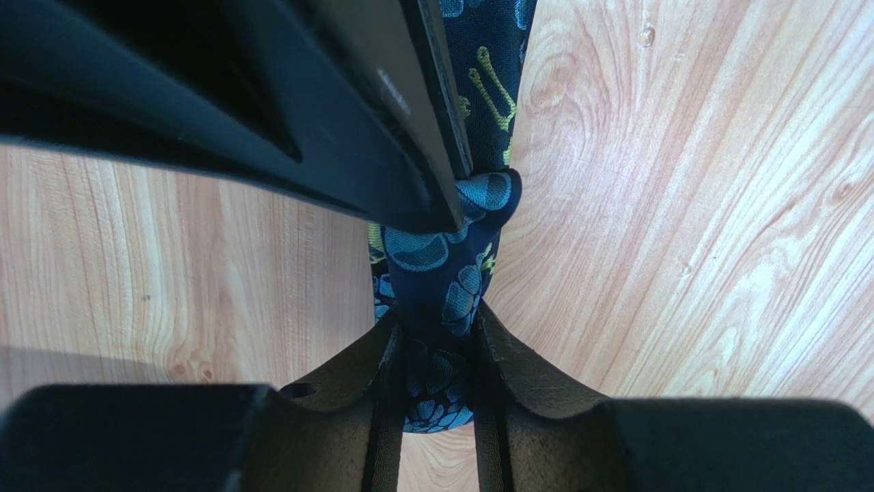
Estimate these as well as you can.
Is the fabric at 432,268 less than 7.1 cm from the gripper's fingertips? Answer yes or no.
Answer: Yes.
